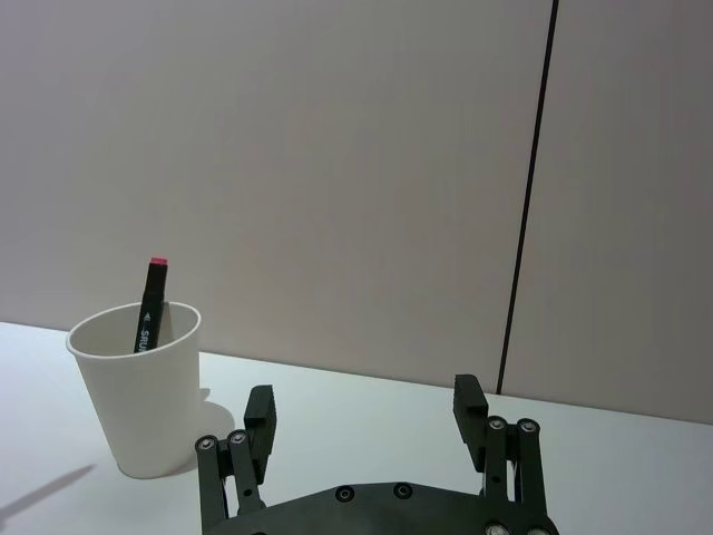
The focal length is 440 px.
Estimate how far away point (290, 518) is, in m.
0.095
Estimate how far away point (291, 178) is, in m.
0.401
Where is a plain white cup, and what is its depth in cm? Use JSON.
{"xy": [145, 395], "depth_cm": 29.9}
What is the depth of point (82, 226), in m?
0.477
